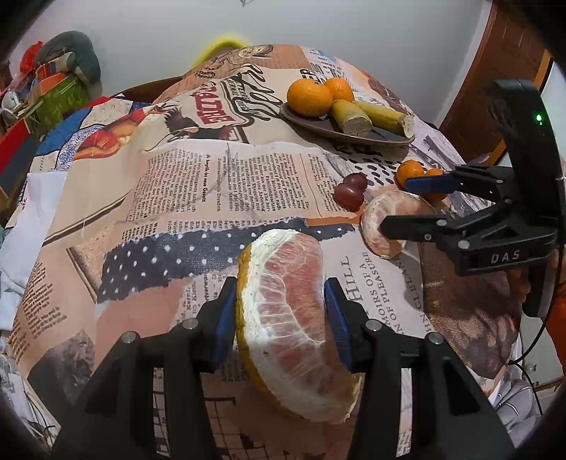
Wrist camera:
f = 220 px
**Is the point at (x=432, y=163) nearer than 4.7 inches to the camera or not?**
no

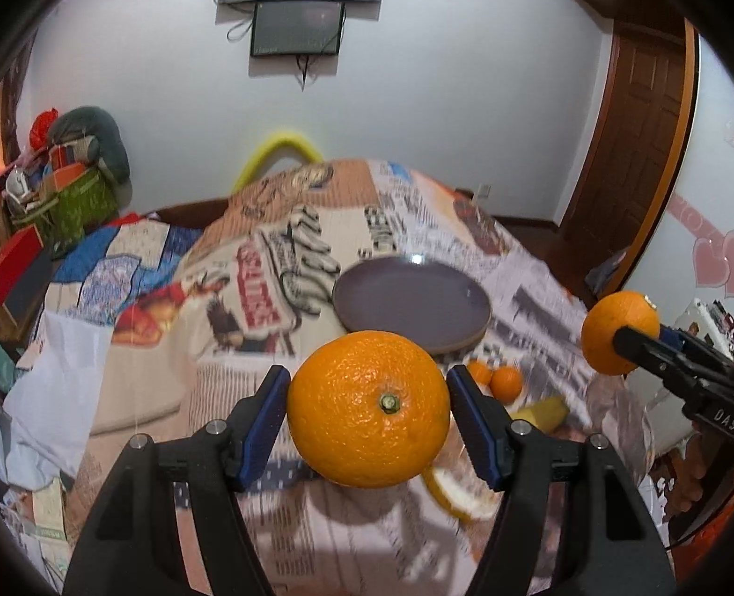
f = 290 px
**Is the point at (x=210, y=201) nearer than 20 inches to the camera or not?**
no

